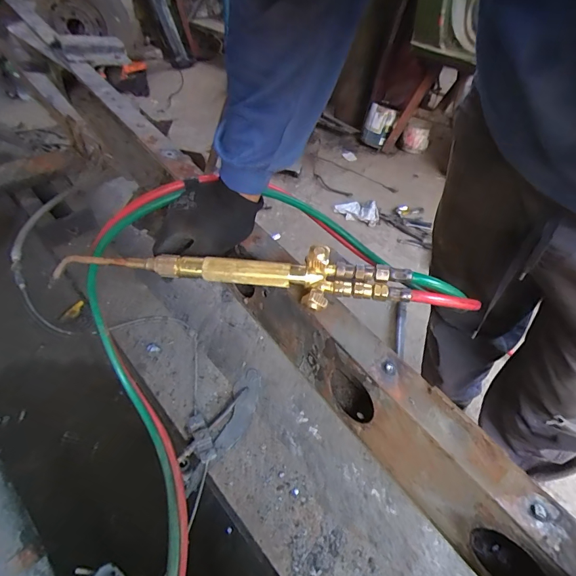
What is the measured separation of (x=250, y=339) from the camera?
1.16 meters

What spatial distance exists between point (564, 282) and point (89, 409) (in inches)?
50.97

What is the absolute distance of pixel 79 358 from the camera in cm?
118.8

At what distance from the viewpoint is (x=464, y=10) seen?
4.845 ft

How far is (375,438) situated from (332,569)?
300mm

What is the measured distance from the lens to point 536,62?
261 millimetres

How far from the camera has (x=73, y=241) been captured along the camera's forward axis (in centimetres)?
102.2

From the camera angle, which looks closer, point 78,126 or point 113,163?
point 113,163

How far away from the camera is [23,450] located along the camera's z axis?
1049 millimetres

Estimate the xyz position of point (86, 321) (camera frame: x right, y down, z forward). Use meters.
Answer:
(-0.676, 0.113, 1.267)

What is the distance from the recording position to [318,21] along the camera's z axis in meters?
0.31

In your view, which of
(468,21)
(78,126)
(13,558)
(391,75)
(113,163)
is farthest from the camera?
(391,75)

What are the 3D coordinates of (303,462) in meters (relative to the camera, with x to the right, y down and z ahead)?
(0.038, 0.427, 0.926)

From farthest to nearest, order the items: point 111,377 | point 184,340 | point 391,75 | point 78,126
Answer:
point 391,75
point 111,377
point 78,126
point 184,340

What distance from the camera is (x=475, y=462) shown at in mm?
323

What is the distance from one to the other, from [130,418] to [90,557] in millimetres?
333

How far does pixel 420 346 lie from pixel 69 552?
3.436 feet

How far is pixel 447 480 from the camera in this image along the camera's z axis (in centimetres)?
33.7

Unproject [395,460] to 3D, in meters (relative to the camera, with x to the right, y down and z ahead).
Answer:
(0.108, 0.174, 0.382)

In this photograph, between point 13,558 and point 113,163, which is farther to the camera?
point 113,163

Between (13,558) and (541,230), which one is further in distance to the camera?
(13,558)

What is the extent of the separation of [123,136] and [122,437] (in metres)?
0.78

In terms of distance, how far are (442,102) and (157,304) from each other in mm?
1805
